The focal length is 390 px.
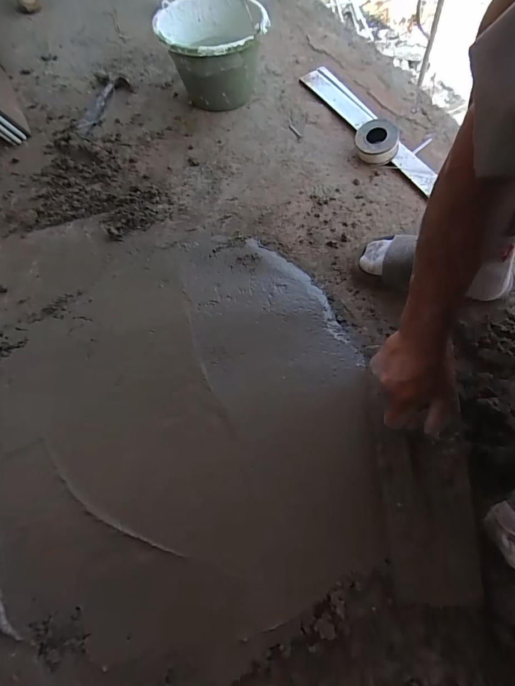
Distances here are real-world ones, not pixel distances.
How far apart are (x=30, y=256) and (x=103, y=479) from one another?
1.536ft

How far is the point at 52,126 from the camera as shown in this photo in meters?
0.94

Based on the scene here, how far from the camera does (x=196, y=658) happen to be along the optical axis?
1.586 feet

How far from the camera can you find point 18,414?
62.8cm

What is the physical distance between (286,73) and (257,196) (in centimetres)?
40.0

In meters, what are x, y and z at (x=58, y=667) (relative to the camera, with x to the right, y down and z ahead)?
(-0.221, 0.364, 0.488)

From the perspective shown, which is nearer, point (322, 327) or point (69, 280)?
point (322, 327)

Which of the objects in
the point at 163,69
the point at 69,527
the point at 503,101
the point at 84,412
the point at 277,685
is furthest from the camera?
the point at 163,69

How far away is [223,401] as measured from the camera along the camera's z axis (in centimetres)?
59.3

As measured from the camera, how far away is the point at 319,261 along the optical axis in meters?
0.69

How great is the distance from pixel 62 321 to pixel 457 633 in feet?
2.35

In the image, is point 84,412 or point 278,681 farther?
point 84,412

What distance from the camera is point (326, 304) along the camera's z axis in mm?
640

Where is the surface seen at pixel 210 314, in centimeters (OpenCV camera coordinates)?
(-7.4, -5.2, 65.1)

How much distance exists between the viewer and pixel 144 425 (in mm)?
597

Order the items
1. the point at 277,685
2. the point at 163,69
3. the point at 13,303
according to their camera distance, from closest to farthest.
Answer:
the point at 277,685 → the point at 13,303 → the point at 163,69

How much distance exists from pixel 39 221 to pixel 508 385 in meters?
0.91

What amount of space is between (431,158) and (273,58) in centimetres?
51.5

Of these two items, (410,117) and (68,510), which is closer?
(68,510)

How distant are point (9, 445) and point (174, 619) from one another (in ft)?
1.11

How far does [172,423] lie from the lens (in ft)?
1.95

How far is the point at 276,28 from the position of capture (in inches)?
39.21

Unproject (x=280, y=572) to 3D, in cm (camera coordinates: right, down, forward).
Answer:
(3.2, 28.0, 50.1)
